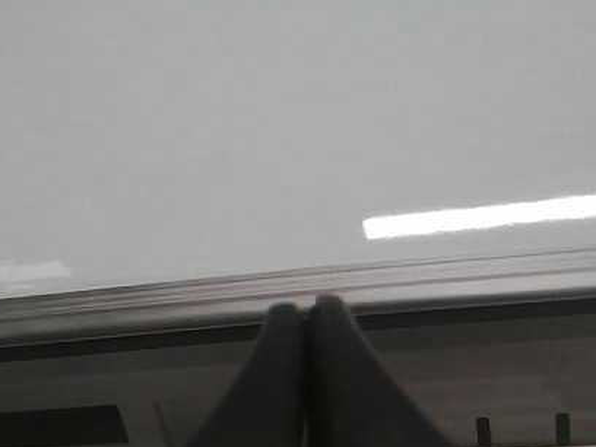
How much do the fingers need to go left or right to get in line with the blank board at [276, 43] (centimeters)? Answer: left by 1.2 centimeters
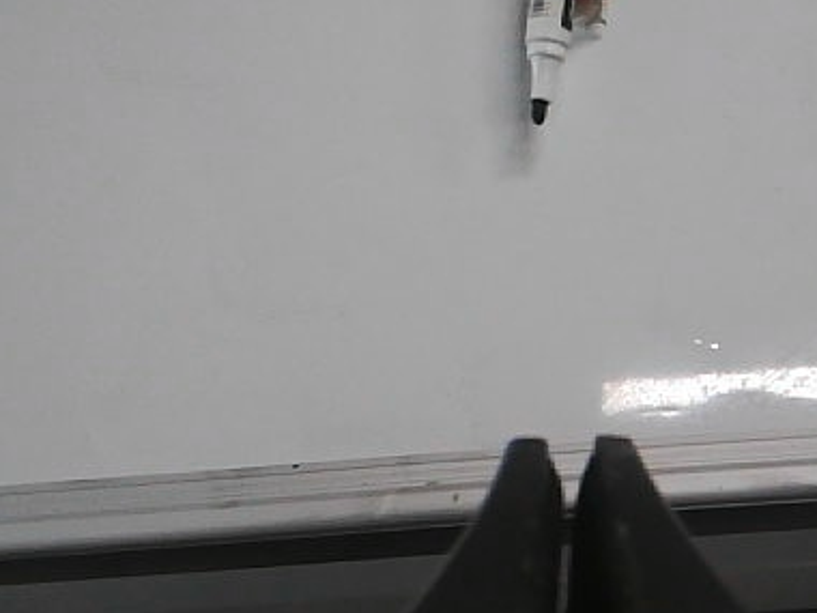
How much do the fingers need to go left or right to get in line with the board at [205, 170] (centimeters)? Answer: left by 11.3 centimeters
